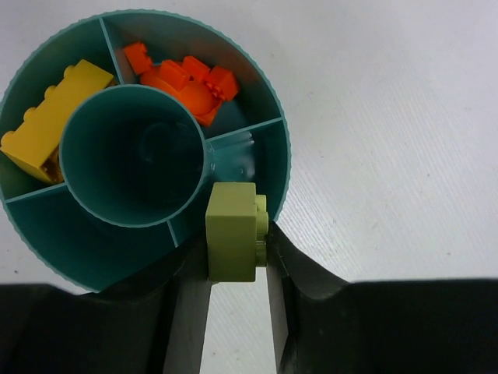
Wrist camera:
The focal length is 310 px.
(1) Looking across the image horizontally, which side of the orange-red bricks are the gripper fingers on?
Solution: right
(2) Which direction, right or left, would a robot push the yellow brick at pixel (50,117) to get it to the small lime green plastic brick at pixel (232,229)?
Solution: right
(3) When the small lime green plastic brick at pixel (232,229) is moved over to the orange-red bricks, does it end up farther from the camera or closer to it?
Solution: farther
